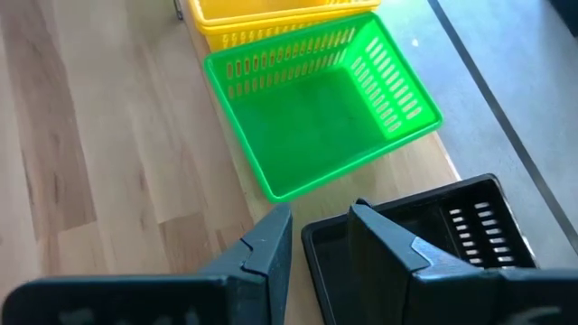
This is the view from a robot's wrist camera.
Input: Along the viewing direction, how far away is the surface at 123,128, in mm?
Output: Approximately 271 millimeters.
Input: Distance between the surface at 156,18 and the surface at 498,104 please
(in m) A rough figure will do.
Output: Looks like 1.81 meters.
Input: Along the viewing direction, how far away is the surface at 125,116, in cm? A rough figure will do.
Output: Roughly 28 centimeters from the viewpoint.
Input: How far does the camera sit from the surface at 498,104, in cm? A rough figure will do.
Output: Roughly 159 centimeters.
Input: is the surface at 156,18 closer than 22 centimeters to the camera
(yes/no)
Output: No.
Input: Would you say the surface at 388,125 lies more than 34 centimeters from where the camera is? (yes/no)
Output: No.
